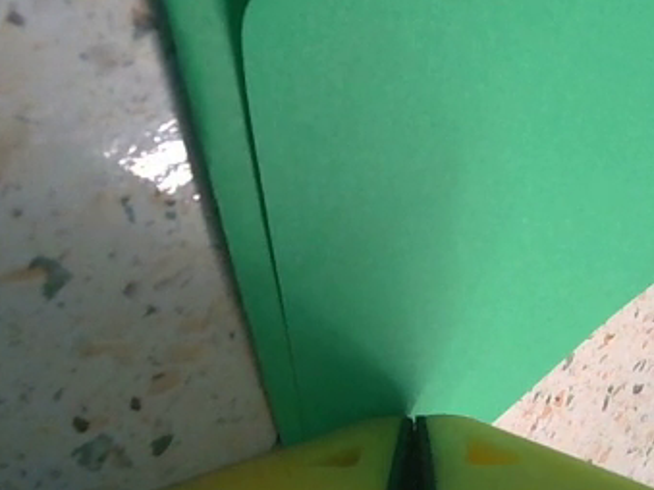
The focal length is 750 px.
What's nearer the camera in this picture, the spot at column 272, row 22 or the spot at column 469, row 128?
spot at column 272, row 22
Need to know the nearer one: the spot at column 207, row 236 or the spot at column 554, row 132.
spot at column 207, row 236
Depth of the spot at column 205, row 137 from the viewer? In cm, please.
6.2
